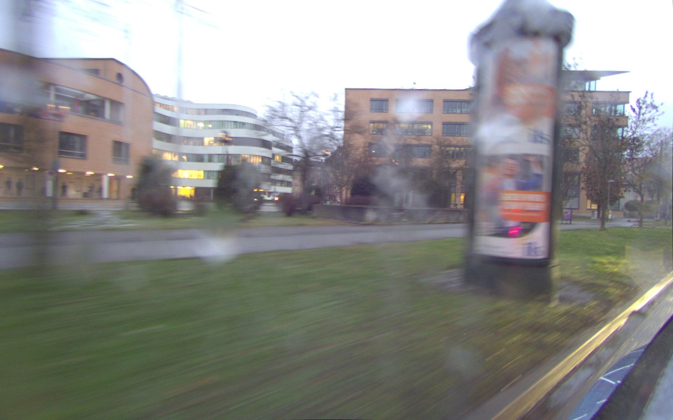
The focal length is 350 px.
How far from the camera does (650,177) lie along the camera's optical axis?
29295 millimetres

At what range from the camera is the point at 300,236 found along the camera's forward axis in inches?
421

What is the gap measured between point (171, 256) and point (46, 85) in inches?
133

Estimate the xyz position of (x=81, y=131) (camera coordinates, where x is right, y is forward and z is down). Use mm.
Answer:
(-25384, 35317, -7267)

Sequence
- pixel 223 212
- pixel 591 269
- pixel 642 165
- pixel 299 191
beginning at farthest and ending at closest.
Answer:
pixel 642 165 → pixel 299 191 → pixel 223 212 → pixel 591 269

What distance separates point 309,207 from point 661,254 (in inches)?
677

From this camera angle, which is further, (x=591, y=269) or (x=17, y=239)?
(x=17, y=239)

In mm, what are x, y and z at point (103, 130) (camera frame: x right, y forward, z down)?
(-24464, 37306, -7835)

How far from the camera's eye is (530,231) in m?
16.1

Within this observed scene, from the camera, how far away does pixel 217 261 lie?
20.3 ft

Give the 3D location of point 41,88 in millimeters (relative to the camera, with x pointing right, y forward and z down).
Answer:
(-3351, 4018, -1311)

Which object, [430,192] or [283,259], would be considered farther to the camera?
[430,192]

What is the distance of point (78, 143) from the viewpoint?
1400 inches

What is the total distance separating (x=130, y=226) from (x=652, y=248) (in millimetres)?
17183

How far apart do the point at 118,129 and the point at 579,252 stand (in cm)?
4349

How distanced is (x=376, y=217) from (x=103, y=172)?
111 ft

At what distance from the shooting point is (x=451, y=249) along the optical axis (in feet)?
31.4

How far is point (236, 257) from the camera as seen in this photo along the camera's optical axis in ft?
22.1

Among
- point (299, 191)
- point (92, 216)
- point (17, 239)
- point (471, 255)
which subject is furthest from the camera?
point (299, 191)

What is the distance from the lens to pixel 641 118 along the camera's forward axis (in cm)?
1979

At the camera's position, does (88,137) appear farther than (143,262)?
Yes

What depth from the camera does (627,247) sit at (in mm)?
11553

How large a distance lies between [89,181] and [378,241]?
4076cm
